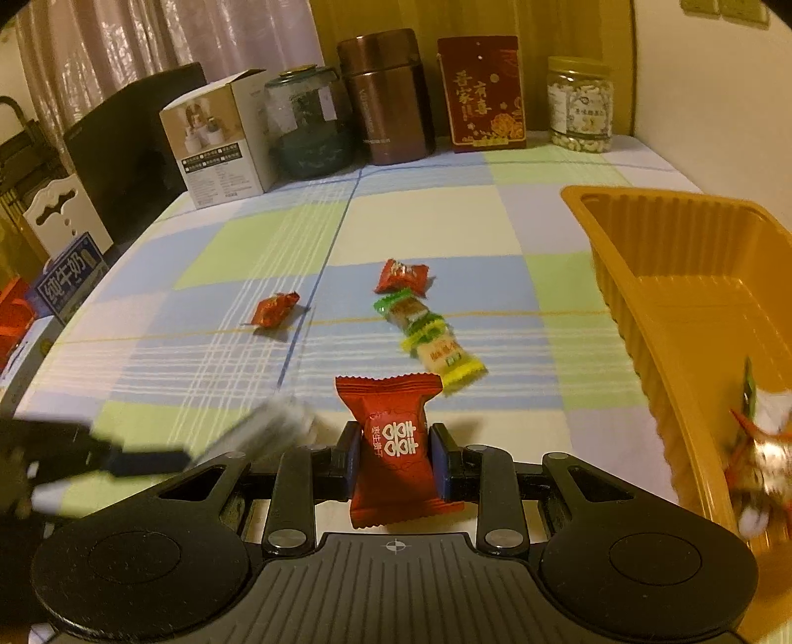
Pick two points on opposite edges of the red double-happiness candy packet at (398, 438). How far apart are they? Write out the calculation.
Real size ≈ 5.4 cm
Opposite edges: (392, 378), (408, 520)
Apparent size = √((408 − 392)² + (520 − 378)²) = 143 px
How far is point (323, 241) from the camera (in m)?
0.356
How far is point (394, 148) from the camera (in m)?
0.455
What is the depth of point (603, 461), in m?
0.157
